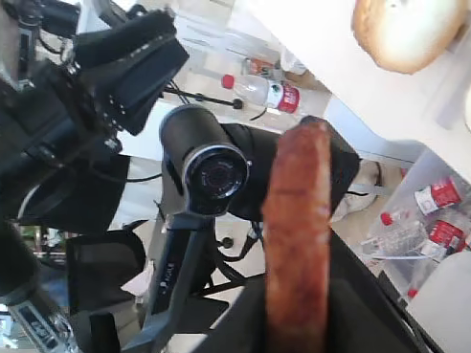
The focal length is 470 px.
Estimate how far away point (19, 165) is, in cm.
35.7
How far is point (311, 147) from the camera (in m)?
0.098
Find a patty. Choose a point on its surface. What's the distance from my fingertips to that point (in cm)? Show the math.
Where the fingertips would meet: pixel (294, 310), depth ≈ 12.2 cm
Patty: pixel (297, 249), depth ≈ 9.1 cm
Forward = object depth - fingertip depth = 9.1 - 12.2 = -3.1 cm
Right of the fingertips ≈ 0.1 cm
Down from the fingertips ≈ -1.8 cm
Distance = √(forward² + right² + down²) = √((-3.1)² + 0.1² + (-1.8)²) = 3.6 cm
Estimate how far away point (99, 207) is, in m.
1.196
